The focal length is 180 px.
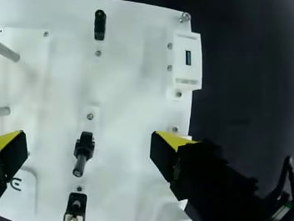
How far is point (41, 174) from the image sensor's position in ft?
0.434

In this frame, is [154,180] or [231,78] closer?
[154,180]

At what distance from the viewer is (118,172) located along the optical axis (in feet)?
0.491

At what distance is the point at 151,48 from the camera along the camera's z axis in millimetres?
154

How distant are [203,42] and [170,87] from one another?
0.221 feet

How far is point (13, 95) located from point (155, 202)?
0.158 metres

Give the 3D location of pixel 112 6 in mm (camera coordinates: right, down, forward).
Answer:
(-28, -98, 144)

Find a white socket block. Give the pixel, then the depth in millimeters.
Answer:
(186, 56), 141 millimeters

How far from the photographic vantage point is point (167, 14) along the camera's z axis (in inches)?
6.25

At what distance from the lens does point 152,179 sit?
15.8 centimetres

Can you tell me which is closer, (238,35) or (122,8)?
(122,8)

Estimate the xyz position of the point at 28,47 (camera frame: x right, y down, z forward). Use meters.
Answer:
(-0.102, -0.053, 0.121)

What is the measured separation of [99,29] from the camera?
0.367 feet

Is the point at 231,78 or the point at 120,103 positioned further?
the point at 231,78

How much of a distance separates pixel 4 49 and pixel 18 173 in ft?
0.373

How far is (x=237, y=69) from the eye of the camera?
18.9 cm

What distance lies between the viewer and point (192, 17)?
0.566 feet

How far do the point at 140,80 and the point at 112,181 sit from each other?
0.305 feet

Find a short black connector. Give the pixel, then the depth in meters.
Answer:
[82,153], 0.113 meters
